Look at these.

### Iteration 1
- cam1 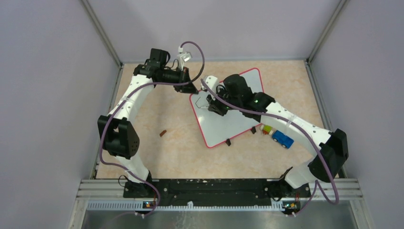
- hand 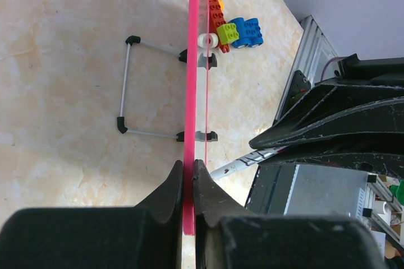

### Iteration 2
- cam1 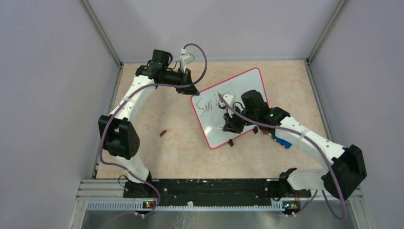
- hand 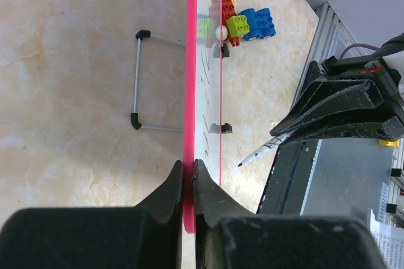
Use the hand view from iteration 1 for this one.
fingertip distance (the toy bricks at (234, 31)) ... 392 mm
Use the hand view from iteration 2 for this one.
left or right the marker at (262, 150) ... right
